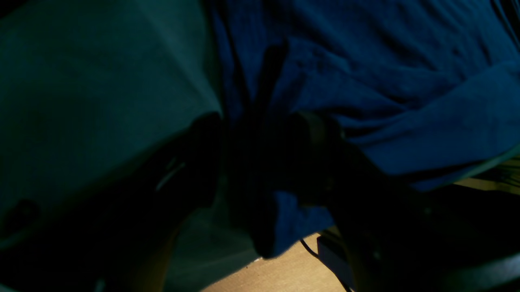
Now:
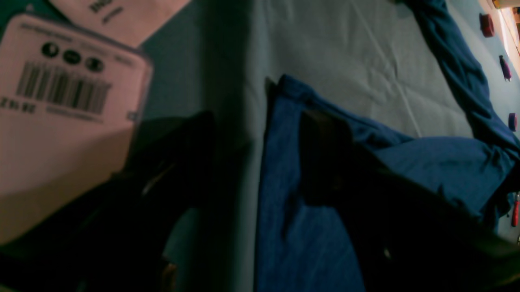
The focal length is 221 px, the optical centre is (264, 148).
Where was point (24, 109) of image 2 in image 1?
out of view
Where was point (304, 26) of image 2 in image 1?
out of view
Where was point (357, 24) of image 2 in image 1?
out of view
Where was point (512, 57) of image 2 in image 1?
out of view
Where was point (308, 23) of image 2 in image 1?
out of view
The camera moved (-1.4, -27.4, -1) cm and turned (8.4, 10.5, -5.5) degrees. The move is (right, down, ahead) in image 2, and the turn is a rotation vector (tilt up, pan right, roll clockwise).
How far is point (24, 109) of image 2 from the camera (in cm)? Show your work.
Match in image 1: out of view, so can't triangulate
Estimated depth ≈ 6.4 cm
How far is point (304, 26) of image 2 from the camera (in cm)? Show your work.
Match in image 1: out of view, so can't triangulate
Estimated depth ≈ 14.9 cm
